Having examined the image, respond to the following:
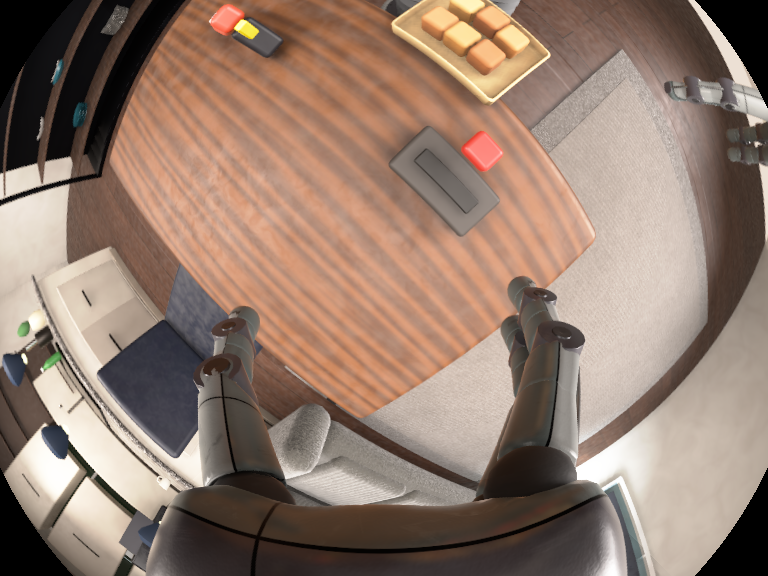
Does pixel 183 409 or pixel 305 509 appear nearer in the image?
pixel 305 509

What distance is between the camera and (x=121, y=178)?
16.84 inches

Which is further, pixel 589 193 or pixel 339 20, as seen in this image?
pixel 589 193

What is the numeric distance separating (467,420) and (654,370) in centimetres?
194.2

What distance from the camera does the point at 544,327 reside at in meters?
0.072

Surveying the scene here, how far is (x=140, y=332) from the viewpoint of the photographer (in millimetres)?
1372

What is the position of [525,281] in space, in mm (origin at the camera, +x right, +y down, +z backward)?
(69, -3, -112)

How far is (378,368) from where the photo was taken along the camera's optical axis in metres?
0.552

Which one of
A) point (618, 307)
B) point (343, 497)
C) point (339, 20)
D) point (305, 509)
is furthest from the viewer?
point (343, 497)

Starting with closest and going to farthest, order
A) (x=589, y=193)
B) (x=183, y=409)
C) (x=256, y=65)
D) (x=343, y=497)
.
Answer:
1. (x=256, y=65)
2. (x=183, y=409)
3. (x=589, y=193)
4. (x=343, y=497)

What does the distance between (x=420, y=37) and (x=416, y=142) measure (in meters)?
0.220

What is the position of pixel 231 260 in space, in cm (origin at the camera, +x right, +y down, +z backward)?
(-33.3, -6.0, -48.8)

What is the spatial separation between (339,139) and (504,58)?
31.0cm

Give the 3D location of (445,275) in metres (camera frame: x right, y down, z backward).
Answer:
(0.111, -0.023, -0.451)

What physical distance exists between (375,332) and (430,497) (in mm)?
1712

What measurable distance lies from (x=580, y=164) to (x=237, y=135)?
1.418 m

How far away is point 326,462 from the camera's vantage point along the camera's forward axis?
1252mm

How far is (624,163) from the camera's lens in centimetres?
84.0

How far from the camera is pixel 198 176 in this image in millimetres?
419

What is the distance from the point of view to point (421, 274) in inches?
17.93

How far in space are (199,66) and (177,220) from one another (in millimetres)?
381

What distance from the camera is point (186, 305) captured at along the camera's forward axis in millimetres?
896

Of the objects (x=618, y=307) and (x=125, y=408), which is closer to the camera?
(x=125, y=408)
